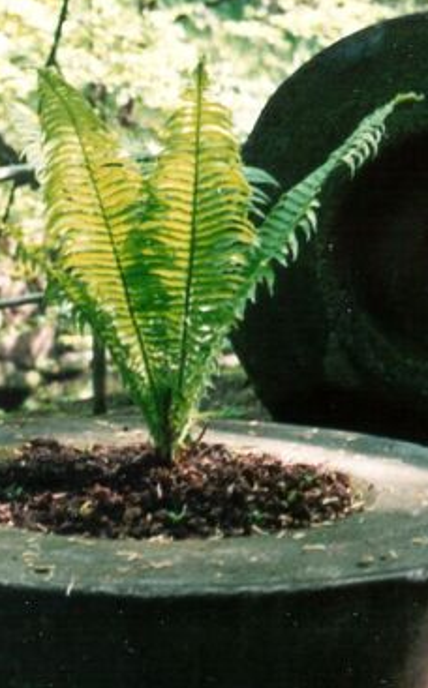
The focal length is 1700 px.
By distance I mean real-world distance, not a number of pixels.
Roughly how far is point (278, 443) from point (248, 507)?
67 centimetres

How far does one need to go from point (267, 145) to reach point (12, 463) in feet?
8.04

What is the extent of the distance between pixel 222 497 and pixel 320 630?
64 centimetres

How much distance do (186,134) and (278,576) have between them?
3.29 ft

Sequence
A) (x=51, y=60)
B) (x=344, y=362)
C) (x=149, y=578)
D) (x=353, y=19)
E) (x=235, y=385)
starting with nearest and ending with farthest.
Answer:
(x=149, y=578)
(x=344, y=362)
(x=51, y=60)
(x=235, y=385)
(x=353, y=19)

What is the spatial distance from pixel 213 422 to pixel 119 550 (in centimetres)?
121

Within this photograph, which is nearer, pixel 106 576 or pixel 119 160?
pixel 106 576

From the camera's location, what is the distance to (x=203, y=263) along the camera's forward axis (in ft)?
11.7

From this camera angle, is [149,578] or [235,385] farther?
[235,385]

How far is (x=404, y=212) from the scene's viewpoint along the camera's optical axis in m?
5.83

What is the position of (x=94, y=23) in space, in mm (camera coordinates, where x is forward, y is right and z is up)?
(11125, -777, 2092)

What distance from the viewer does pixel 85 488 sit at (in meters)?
3.58

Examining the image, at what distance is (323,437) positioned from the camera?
13.8 ft

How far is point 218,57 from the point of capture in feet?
41.8

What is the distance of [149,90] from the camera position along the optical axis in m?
11.2

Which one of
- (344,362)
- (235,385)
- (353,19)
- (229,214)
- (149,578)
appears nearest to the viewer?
(149,578)

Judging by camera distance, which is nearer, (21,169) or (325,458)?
(325,458)

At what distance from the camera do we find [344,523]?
11.0ft

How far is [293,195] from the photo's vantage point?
381 centimetres

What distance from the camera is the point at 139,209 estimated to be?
3.55 meters

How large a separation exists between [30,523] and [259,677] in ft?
2.30

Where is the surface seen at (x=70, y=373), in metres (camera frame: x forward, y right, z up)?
(12.28, -1.04, -0.22)

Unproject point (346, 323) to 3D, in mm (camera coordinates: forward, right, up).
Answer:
(5796, 450, 70)
